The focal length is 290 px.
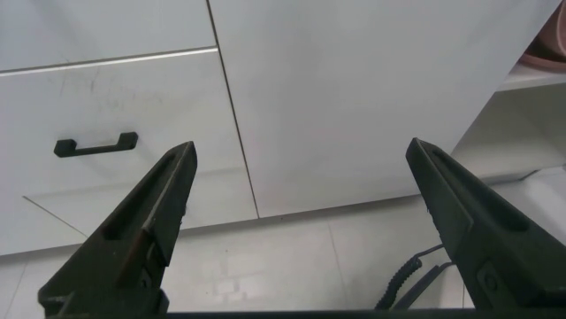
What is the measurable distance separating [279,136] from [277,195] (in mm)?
185

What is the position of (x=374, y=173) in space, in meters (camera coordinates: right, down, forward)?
(0.189, 0.018, 0.583)

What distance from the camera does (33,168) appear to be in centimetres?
41.4

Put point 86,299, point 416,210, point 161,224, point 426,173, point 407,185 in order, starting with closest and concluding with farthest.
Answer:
1. point 86,299
2. point 161,224
3. point 426,173
4. point 407,185
5. point 416,210

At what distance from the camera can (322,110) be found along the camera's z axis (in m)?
0.410

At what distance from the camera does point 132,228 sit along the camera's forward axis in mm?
81

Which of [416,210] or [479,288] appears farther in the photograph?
[416,210]

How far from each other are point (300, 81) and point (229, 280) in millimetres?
520

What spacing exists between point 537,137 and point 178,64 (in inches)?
35.30

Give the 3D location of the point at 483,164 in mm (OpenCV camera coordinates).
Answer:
(506, 0, 712)

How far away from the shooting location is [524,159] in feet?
2.353

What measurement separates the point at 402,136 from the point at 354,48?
0.221 metres

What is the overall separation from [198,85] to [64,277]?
301 millimetres

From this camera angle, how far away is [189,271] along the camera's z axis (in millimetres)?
696

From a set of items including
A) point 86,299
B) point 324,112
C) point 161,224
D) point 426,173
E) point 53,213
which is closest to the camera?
point 86,299

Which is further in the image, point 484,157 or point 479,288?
point 484,157

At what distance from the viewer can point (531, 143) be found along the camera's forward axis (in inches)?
29.24

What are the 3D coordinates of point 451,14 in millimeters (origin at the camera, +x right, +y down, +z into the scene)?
(192, -168, 319)

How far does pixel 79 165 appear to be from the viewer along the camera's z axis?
1.379 ft

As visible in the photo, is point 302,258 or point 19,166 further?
point 302,258

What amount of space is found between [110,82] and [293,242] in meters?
0.553

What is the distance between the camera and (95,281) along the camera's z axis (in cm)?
6.6

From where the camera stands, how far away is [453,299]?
2.149 ft
